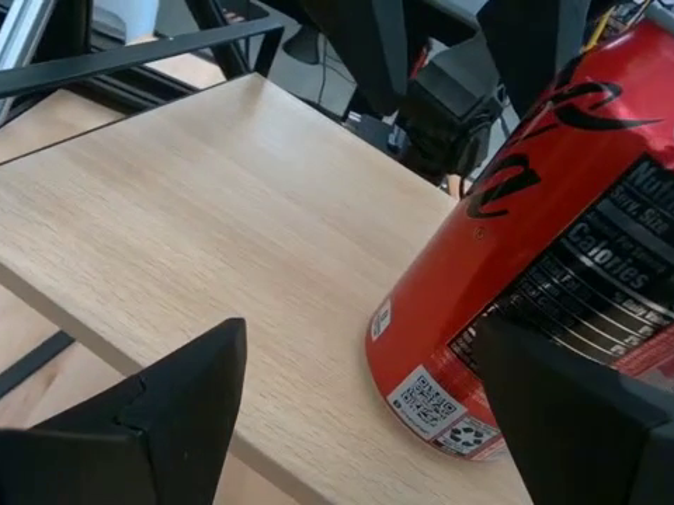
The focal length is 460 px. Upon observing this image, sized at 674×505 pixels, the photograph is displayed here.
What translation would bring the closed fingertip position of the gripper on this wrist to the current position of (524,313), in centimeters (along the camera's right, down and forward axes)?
(3.7, -0.5, 0.0)

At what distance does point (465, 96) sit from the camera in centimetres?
39.7

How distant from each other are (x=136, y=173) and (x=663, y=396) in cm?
18.0

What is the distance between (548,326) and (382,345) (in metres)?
0.058

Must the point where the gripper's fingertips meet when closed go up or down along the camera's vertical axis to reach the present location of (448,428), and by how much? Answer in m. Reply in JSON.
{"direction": "down", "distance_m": 0.035}

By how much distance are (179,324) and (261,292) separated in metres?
0.034

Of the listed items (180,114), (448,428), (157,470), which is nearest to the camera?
(157,470)

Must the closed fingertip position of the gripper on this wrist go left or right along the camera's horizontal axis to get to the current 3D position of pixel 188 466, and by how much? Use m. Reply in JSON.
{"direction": "left", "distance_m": 0.031}

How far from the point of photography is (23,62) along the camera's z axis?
0.362 m

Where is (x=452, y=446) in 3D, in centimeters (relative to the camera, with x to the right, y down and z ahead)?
(3.7, 6.2, 14.4)

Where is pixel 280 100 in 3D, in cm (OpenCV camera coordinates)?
(-3.4, -9.1, 27.1)

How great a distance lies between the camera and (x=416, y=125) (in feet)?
1.435

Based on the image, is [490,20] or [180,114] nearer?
[490,20]

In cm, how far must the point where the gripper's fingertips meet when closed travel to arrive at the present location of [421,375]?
3.7

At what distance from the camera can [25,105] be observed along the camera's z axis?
0.389 m

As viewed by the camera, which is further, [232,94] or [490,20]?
[232,94]

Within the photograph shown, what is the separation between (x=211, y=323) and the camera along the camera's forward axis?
15.0cm

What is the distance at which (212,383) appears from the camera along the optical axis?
0.263 ft

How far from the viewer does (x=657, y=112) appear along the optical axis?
8.6 centimetres

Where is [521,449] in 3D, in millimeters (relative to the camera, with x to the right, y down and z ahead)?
(35, 38, 87)

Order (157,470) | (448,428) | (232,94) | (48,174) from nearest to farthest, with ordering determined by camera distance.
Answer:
(157,470) < (448,428) < (48,174) < (232,94)

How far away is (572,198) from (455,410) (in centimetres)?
7.1

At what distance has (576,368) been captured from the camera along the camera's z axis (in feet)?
0.252

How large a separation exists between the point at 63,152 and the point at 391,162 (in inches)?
6.87

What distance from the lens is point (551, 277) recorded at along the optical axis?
4.02 inches

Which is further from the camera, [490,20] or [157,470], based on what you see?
[490,20]

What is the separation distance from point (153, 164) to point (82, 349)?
0.147m
